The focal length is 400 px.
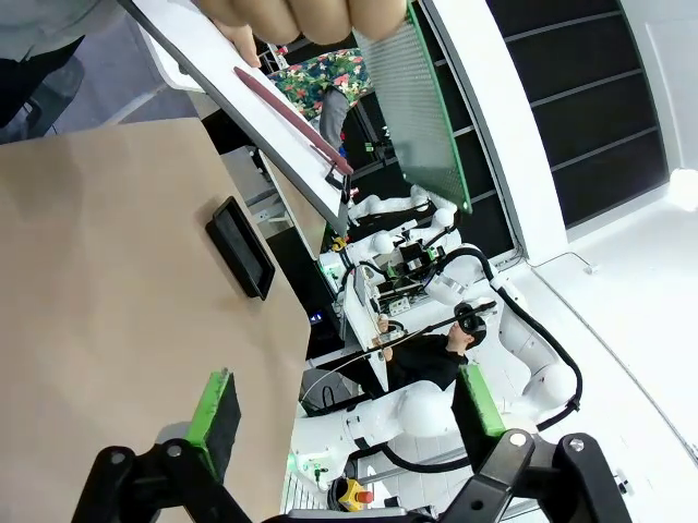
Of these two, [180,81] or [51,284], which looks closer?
[51,284]

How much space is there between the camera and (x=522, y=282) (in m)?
4.453

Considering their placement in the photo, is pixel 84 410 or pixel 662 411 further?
pixel 662 411

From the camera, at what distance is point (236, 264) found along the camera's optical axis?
0.698 metres

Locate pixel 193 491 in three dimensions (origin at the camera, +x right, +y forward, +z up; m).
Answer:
(-0.039, 0.083, -0.057)

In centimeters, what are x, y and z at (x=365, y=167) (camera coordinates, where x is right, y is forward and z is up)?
(21.2, 460.1, 119.8)

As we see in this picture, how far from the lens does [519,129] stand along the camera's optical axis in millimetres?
4039

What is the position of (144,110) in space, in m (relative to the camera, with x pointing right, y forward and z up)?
(-1.096, 1.815, 0.846)

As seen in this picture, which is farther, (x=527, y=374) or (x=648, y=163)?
(x=648, y=163)

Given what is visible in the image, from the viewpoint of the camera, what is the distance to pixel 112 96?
157.6 cm

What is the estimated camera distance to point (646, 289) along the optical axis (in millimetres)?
3216

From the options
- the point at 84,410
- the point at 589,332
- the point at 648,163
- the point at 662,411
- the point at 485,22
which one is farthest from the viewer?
the point at 648,163

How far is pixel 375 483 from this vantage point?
1251 mm

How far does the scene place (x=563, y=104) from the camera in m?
4.132

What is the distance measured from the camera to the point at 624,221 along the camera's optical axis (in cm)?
438.9

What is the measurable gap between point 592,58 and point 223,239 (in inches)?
210.61

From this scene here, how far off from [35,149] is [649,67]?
6182mm

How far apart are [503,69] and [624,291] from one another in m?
2.739

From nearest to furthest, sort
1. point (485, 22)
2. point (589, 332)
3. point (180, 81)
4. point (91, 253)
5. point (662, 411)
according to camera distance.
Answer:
point (91, 253) → point (180, 81) → point (662, 411) → point (589, 332) → point (485, 22)

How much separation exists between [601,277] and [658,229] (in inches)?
48.23

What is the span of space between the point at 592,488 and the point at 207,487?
9.9cm

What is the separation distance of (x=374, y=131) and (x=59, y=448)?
178.73 inches

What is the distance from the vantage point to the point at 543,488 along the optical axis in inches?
3.64
